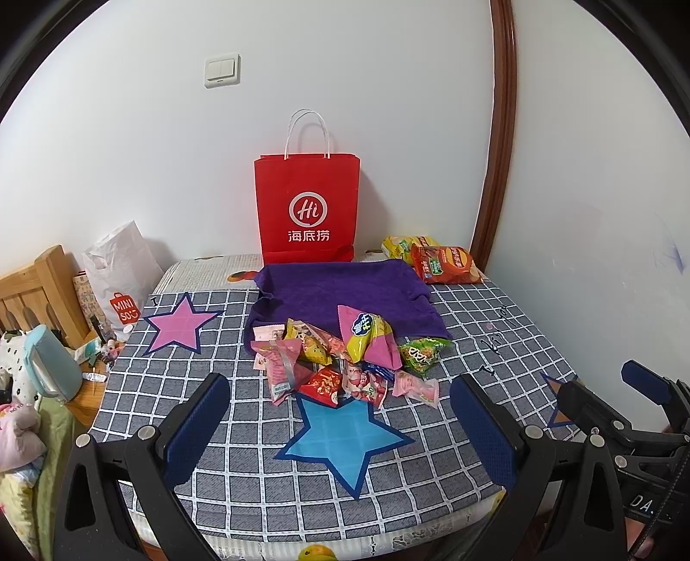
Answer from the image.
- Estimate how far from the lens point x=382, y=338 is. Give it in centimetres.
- Approx. 38.2 cm
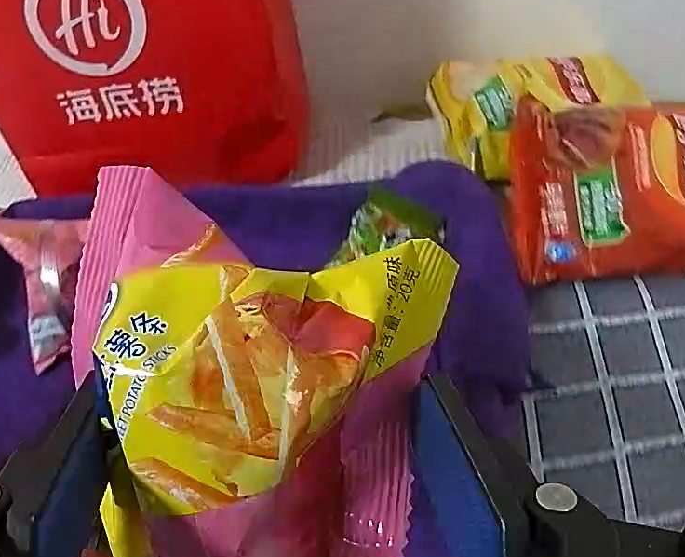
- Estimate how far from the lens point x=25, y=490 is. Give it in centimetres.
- Approx. 7.2 cm
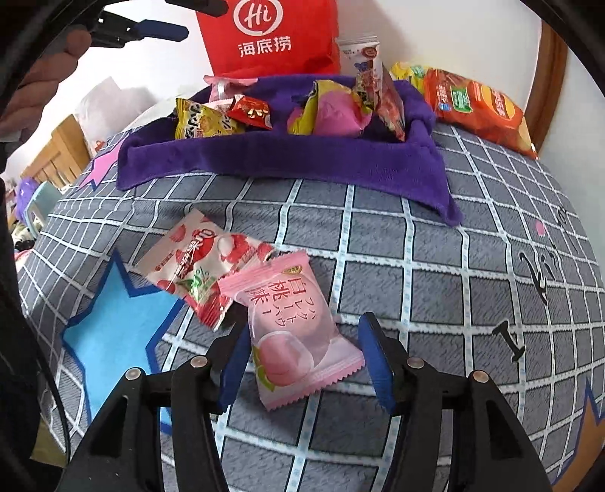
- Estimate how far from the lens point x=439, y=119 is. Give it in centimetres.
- Approx. 22.6 cm
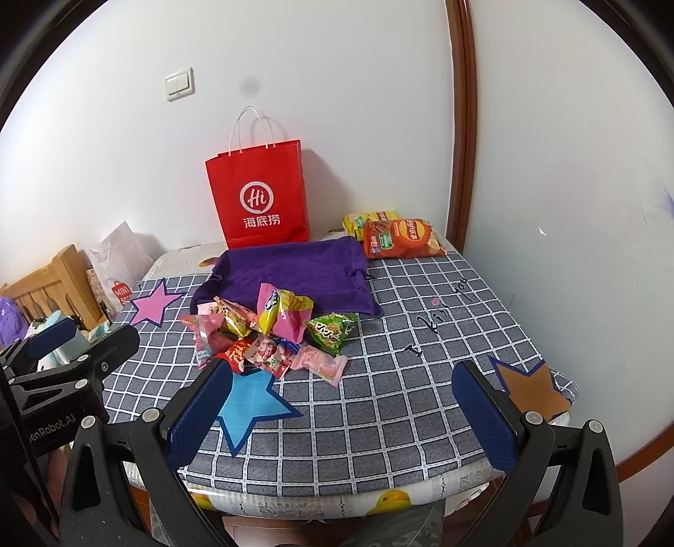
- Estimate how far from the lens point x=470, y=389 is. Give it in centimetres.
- Approx. 8.6 cm
